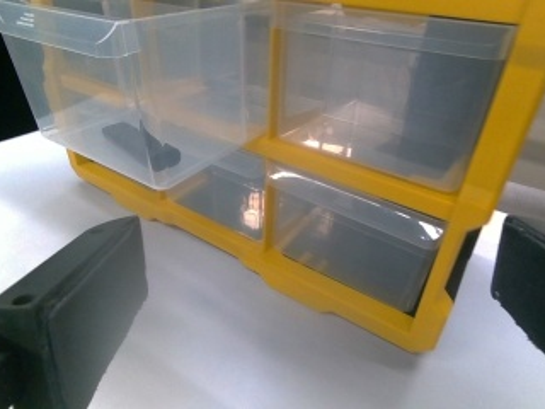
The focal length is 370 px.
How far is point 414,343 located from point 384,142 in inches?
5.06

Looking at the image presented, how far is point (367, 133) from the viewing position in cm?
20.4

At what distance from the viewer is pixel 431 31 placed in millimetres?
162

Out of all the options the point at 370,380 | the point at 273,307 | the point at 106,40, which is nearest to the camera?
the point at 106,40

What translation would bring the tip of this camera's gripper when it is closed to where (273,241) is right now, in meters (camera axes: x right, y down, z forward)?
(-0.012, 0.022, 0.176)

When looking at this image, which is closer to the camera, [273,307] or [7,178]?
[273,307]

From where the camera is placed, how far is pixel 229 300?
280 mm

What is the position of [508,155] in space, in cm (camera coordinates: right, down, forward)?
(10.6, -2.2, 16.1)

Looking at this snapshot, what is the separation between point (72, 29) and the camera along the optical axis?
15.7cm

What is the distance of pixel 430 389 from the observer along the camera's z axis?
22.4 centimetres

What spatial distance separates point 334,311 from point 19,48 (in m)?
0.250

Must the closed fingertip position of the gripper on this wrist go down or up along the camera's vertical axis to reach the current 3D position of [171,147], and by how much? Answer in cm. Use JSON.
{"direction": "up", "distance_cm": 3.5}

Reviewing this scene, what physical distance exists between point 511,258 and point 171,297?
245mm

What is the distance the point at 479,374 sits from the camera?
0.231 metres

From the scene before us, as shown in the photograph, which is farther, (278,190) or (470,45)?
(278,190)

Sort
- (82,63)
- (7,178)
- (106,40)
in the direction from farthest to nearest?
(7,178), (82,63), (106,40)

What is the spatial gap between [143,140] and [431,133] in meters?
0.140

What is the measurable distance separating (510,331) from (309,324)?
14.5 centimetres

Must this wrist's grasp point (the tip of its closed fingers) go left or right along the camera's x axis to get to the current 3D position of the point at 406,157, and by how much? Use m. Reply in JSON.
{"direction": "right", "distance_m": 0.059}

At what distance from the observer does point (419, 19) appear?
0.162 meters

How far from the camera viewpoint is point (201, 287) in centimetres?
29.1

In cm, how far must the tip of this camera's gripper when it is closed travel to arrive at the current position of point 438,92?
10.7

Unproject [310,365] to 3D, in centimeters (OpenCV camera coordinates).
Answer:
(2.5, 10.4, 23.7)

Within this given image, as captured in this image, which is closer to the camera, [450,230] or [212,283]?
[450,230]

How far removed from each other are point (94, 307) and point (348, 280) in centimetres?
21.0

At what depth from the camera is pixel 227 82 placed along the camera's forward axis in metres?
0.199

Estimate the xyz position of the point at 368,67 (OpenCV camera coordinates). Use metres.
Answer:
(0.049, -0.070, 0.187)
